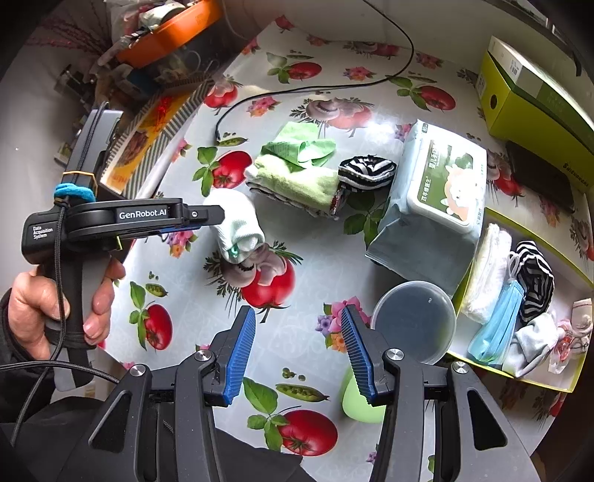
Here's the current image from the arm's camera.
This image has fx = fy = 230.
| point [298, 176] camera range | 0.23 metres |
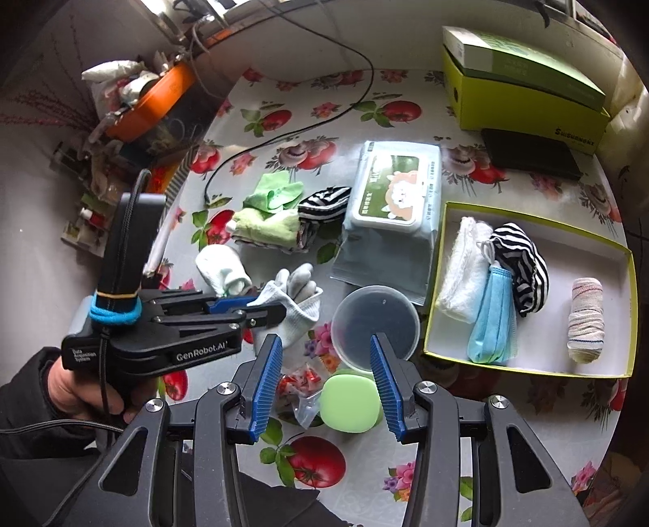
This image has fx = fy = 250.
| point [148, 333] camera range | 0.12 metres |
